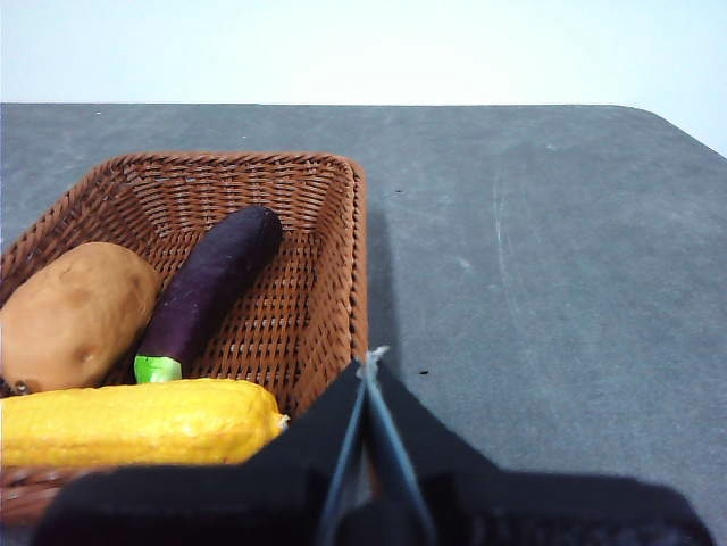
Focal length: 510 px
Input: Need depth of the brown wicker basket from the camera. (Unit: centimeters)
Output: 32.1
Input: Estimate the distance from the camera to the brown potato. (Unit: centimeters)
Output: 22.8
